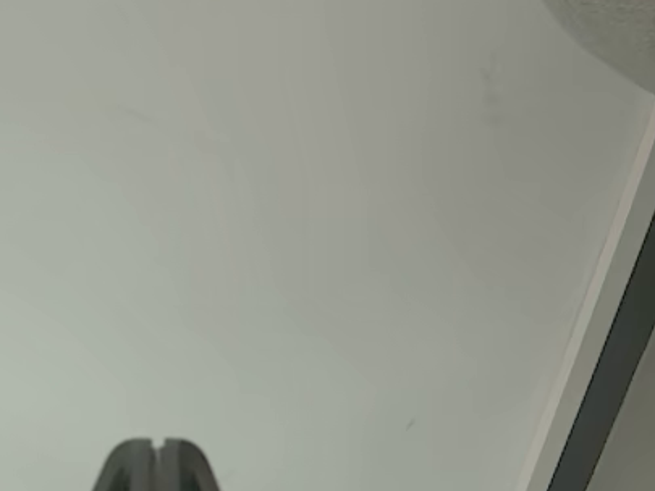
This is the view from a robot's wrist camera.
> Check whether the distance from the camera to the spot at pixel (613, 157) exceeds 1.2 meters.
No.
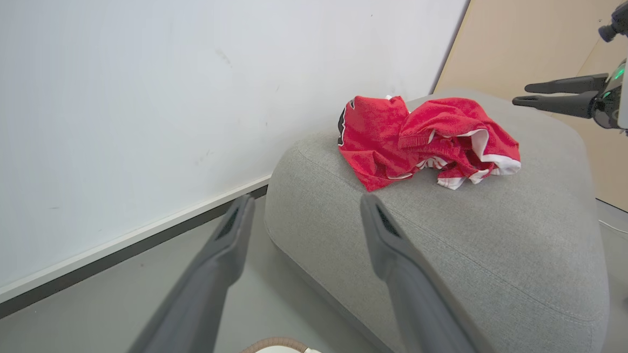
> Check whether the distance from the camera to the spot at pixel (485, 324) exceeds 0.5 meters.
No.
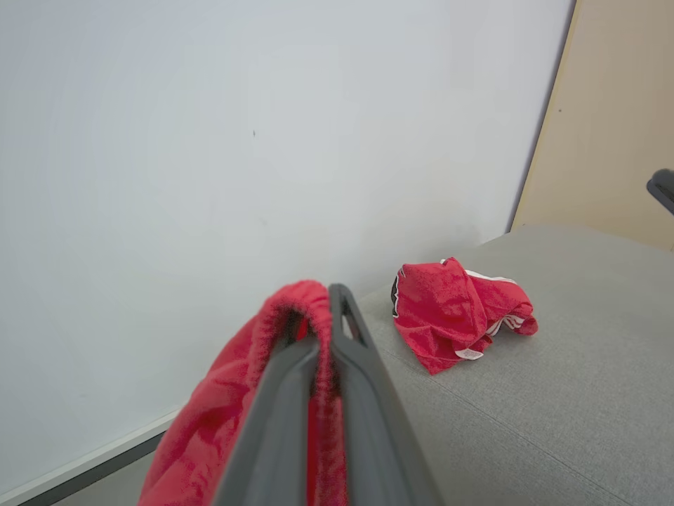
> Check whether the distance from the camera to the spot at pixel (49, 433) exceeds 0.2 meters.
Yes.
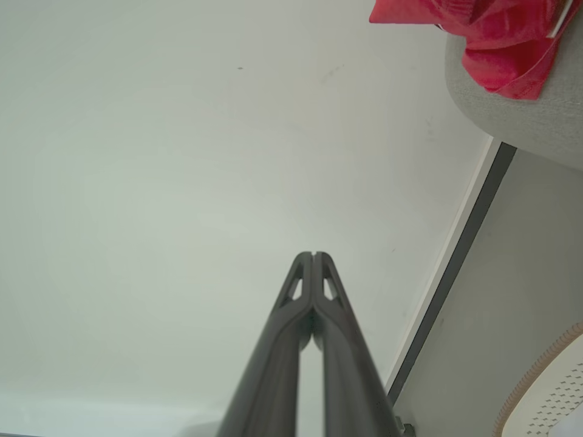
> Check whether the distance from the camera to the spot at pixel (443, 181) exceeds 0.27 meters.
Yes.
